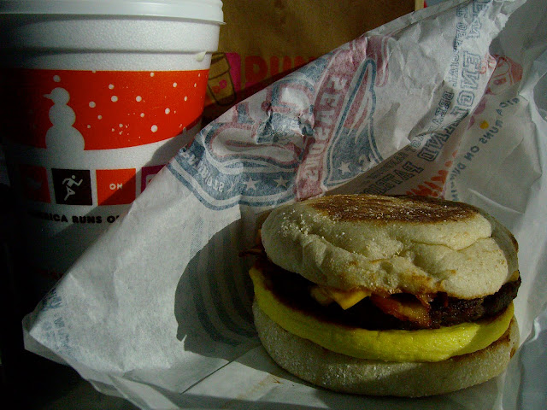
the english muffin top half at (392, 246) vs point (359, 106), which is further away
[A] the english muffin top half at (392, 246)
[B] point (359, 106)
B

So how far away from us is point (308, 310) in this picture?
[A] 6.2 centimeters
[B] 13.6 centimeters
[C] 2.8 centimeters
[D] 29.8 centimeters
D

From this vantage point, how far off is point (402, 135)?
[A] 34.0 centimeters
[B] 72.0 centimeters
A

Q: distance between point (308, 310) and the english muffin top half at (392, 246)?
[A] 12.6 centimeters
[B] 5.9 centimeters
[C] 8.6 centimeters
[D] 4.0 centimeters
D

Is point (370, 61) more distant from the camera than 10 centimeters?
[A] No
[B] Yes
B

